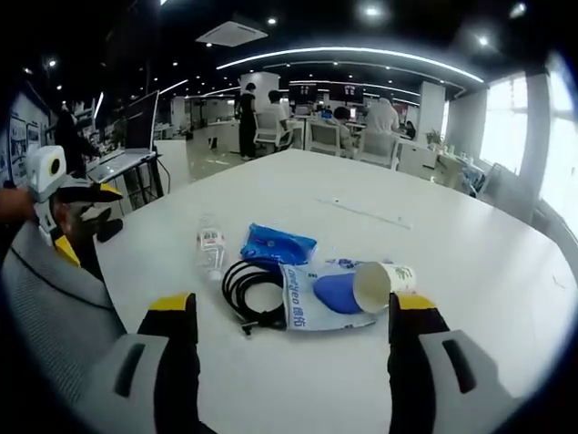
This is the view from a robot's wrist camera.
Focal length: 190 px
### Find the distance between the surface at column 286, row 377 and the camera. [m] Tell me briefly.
Maybe 0.17 meters.

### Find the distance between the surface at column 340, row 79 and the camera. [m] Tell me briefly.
Maybe 4.42 meters.

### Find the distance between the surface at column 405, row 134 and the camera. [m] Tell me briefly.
Maybe 4.33 meters.

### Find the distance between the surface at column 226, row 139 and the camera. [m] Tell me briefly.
Maybe 4.45 meters.

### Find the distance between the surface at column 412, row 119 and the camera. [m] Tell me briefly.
Maybe 4.06 meters.

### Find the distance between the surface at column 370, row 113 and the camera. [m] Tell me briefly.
Maybe 2.10 meters.

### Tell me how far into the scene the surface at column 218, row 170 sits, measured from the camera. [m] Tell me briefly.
About 3.22 meters.

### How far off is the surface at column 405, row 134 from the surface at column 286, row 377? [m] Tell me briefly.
Looks like 5.86 meters.

